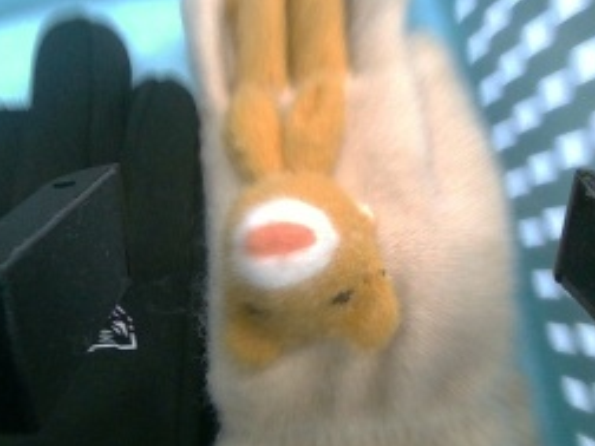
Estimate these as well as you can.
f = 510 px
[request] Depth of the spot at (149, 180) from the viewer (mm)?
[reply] Approx. 141 mm
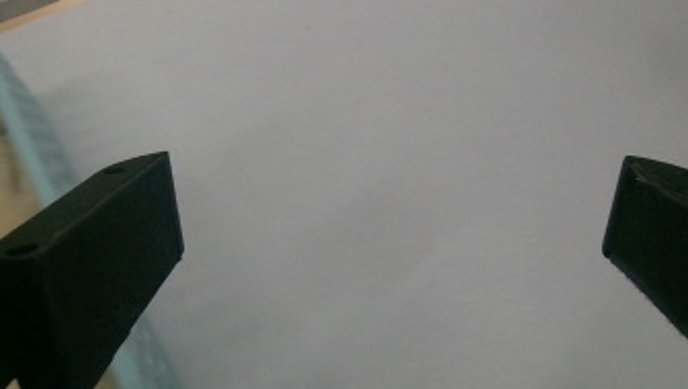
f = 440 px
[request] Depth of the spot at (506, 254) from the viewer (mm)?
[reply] Approx. 226 mm
